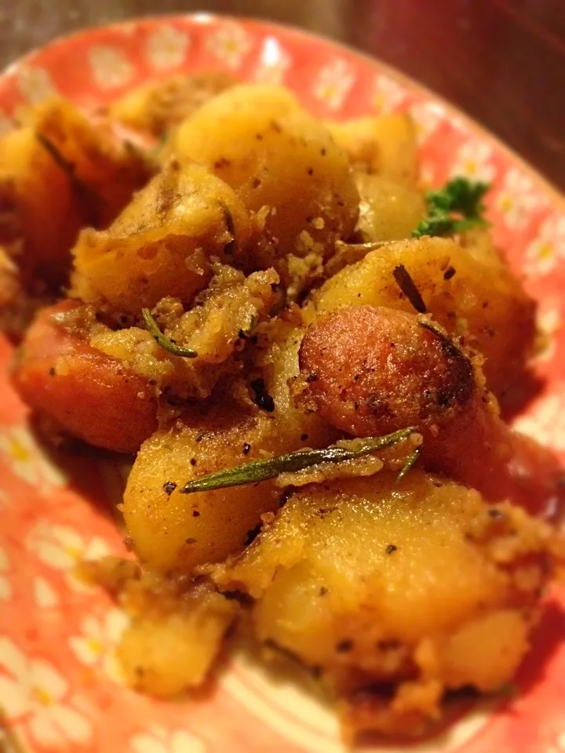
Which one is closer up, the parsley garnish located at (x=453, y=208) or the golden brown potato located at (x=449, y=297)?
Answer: Looks like the golden brown potato.
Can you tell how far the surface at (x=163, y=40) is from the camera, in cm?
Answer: 24.7 centimetres from the camera.
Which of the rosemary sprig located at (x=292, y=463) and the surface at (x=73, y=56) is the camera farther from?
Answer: The surface at (x=73, y=56) is the farther one.
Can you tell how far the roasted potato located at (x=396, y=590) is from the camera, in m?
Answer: 0.143 metres or so.
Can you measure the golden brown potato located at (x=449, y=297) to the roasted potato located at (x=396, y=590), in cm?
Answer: Somewhere around 4.7 centimetres.
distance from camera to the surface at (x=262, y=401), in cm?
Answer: It's about 16.1 centimetres away.
